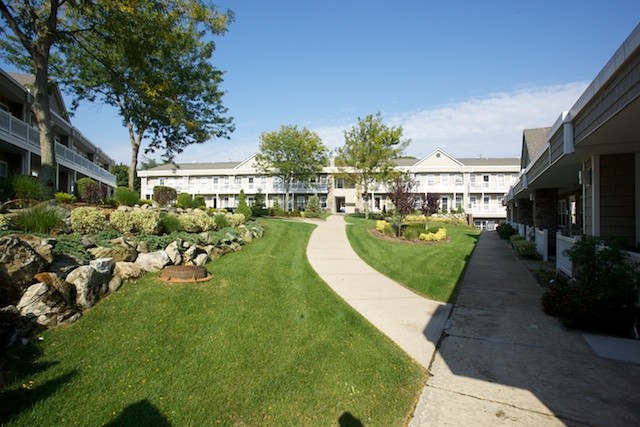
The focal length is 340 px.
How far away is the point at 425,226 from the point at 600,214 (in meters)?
15.3

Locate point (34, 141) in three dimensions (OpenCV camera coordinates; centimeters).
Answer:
(-1488, -375, 1792)

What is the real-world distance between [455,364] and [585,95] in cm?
492

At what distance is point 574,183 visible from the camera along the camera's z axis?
13.4 m

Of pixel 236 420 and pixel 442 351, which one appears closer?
pixel 236 420

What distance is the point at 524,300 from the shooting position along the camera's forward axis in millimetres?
7914

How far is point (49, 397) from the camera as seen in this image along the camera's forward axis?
3.41m

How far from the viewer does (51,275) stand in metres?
5.06

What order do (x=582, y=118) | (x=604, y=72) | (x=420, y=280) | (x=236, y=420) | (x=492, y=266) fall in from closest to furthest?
(x=236, y=420), (x=604, y=72), (x=582, y=118), (x=420, y=280), (x=492, y=266)

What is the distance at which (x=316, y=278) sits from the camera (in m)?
8.98

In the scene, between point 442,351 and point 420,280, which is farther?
point 420,280

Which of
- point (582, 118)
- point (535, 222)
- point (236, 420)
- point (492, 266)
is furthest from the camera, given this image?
point (535, 222)

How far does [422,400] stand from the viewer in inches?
156

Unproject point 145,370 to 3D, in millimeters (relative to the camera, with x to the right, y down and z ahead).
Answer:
(-2024, 1821, 3990)

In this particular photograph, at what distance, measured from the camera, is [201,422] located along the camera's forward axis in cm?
333

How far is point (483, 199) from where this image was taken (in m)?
43.9

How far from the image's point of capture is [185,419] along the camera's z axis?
3.34m

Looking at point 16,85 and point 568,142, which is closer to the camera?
point 568,142

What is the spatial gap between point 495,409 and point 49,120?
14.3 metres

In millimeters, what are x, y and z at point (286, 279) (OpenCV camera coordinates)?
(-806, 1587, 8273)

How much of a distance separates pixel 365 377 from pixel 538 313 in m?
4.65

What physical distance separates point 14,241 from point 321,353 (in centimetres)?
465

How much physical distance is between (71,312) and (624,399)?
711cm
